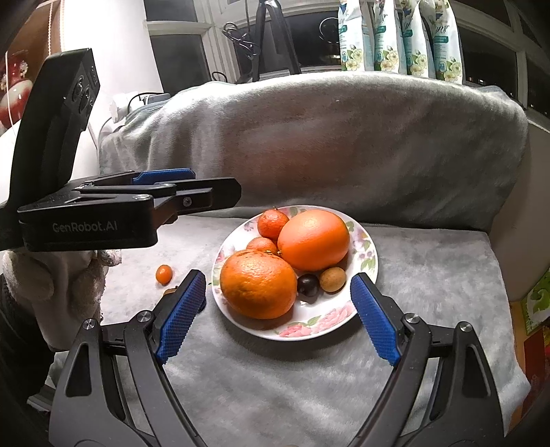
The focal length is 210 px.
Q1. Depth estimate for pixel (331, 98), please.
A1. I'd estimate 19 cm.

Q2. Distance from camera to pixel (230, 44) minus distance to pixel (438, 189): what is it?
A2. 57 cm farther.

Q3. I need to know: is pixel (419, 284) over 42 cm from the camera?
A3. no

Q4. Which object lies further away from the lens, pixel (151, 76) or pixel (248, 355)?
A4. I'd go with pixel (151, 76).

